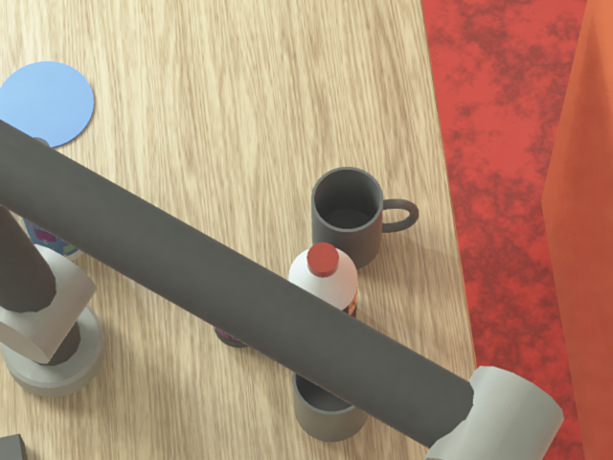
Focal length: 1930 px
depth to the coaster seen at (47, 102) (cm) = 203
depth to pixel (353, 320) (cm) = 146
depth to pixel (461, 202) (cm) = 283
depth to the mug seen at (352, 209) (cm) = 197
depth to pixel (360, 424) (cm) = 186
